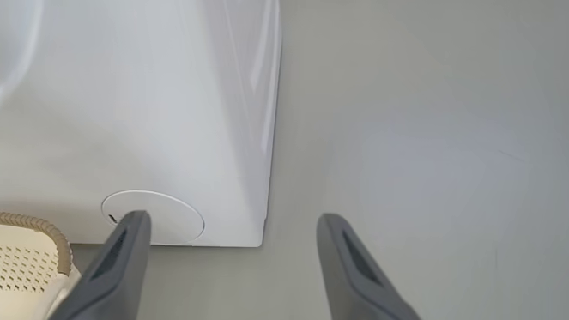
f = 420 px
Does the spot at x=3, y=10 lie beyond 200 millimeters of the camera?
yes
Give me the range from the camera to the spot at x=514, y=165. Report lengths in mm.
approximately 522 millimeters
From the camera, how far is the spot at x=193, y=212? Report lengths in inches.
approximately 16.1 inches
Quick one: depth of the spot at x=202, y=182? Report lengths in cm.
approximately 37.0 centimeters
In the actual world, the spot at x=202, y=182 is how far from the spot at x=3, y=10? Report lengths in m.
approximately 0.203 meters
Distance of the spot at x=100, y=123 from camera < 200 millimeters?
no
